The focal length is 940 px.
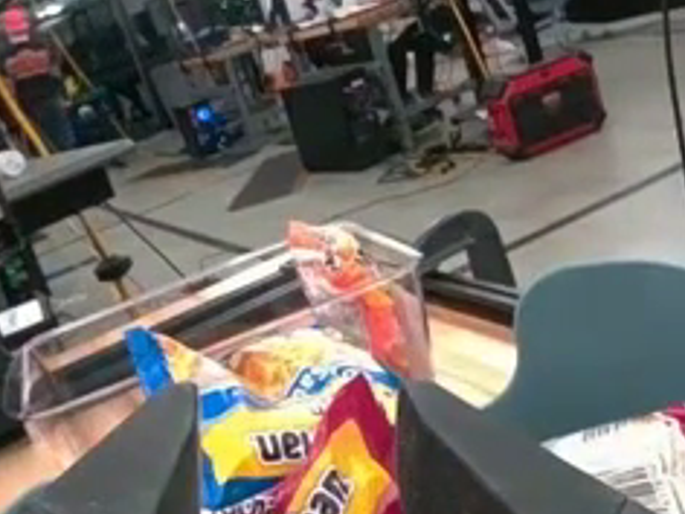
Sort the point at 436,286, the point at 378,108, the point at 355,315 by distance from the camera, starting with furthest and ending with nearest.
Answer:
the point at 378,108 > the point at 436,286 > the point at 355,315

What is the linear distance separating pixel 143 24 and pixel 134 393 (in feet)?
17.16

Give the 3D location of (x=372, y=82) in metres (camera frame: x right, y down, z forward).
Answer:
(0.132, -0.865, 4.752)

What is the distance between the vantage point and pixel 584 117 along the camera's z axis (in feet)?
14.21

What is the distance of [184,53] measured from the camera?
545.9 centimetres

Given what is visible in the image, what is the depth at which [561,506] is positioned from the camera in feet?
0.25

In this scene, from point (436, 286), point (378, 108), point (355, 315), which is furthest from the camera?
point (378, 108)

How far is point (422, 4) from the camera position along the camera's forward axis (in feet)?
15.03

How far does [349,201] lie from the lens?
4.41 m

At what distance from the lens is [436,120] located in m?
4.77

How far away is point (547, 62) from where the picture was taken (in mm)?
4429

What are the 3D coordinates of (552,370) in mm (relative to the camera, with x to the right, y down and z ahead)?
(82, 45, 393)

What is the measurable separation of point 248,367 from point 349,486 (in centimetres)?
9.9

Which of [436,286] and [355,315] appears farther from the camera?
[436,286]

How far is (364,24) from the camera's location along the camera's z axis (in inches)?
184.00

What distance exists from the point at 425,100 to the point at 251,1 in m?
1.45

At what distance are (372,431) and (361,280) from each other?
0.19 metres

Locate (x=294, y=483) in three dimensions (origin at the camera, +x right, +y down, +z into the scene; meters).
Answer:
(-0.018, 0.081, 0.338)

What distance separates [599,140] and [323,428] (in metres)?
4.00

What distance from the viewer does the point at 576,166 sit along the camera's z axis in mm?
3878

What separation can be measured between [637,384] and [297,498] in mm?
137
